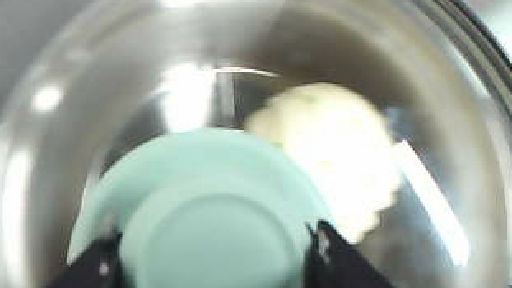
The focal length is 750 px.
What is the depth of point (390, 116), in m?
0.18
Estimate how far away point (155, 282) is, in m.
0.11
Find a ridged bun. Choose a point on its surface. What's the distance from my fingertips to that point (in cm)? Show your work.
Where the fingertips would meet: at (222, 249), depth ~ 12.3 cm
Ridged bun: at (336, 152), depth ~ 18.2 cm
Forward = object depth - fingertip depth = 18.2 - 12.3 = 5.9 cm
Right of the fingertips ~ 2.8 cm
Down from the fingertips ~ -1.0 cm
Total distance = sqrt(forward**2 + right**2 + down**2) = sqrt(5.9**2 + 2.8**2 + (-1.0)**2) = 6.6 cm
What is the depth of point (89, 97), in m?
0.19
